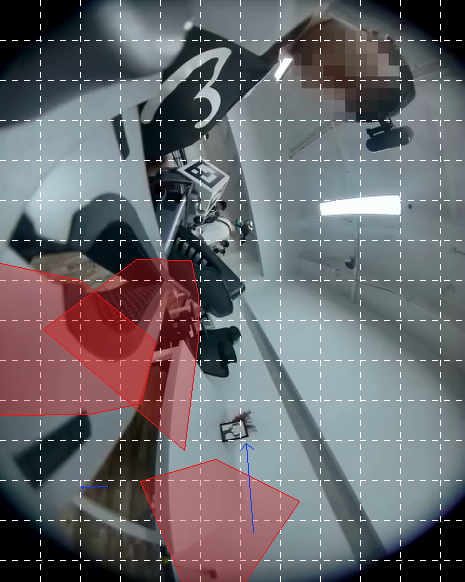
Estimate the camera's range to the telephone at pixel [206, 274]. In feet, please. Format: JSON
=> {"value_ft": 0.5}
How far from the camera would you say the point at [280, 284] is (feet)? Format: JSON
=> {"value_ft": 9.7}
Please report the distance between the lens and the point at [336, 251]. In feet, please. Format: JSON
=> {"value_ft": 6.9}
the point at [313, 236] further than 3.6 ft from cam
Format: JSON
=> {"value": true}
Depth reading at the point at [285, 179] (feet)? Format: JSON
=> {"value_ft": 7.7}
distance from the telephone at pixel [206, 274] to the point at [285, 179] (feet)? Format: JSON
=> {"value_ft": 11.1}
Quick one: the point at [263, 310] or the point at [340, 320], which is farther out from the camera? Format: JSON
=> {"value": "point at [263, 310]"}
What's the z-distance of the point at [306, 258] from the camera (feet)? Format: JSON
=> {"value_ft": 9.3}
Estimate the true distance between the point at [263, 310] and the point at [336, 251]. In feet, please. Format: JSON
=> {"value_ft": 5.7}
